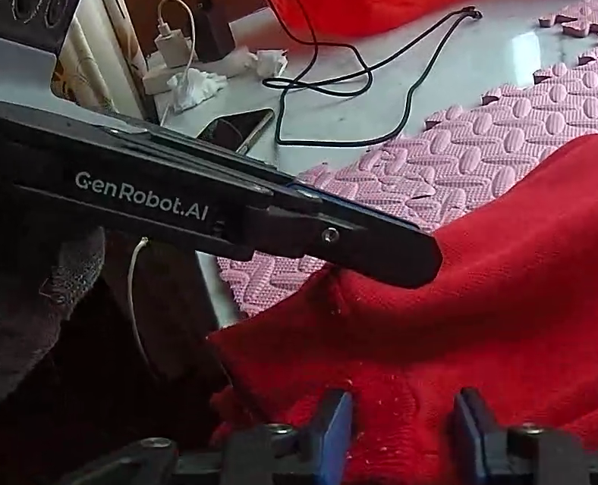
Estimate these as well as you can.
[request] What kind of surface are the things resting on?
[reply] They are on a pale, shiny surface partly covered by a pink textured mat.
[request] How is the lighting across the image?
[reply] Uneven, with a dark lower left and a brighter top.
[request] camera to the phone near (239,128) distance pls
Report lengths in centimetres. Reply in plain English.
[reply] The depth is 53.8 cm.
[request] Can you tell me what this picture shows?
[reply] A black gripper arm labelled GenRobot.AI reaches over red fabric on a pink textured mat, with a phone, a black cable and crumpled white tissues behind it.
